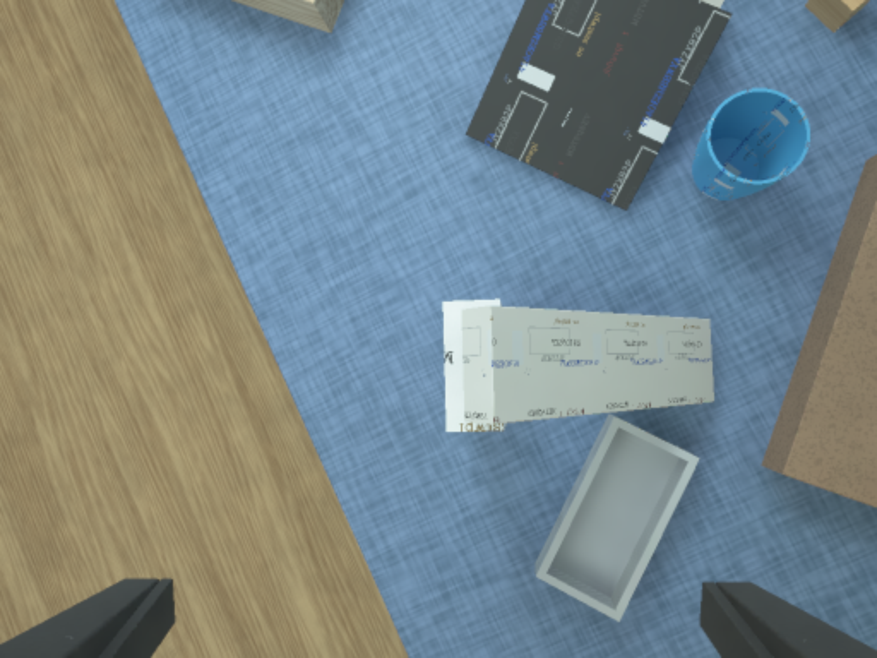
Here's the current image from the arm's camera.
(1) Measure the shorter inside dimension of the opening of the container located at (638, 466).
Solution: 5.4 cm
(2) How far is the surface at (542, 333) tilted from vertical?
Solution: 43°
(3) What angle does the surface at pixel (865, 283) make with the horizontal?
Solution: 0°
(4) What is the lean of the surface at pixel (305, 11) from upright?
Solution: 0°
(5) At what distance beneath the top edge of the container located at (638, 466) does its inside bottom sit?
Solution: 2.7 cm
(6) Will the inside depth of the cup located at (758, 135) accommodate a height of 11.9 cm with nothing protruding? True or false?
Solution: False
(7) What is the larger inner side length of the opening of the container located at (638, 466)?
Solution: 12.0 cm
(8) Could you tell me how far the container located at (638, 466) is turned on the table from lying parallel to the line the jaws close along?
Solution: 64°
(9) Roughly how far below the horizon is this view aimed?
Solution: 81°
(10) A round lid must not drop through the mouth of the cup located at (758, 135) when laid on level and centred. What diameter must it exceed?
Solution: 6.1 cm
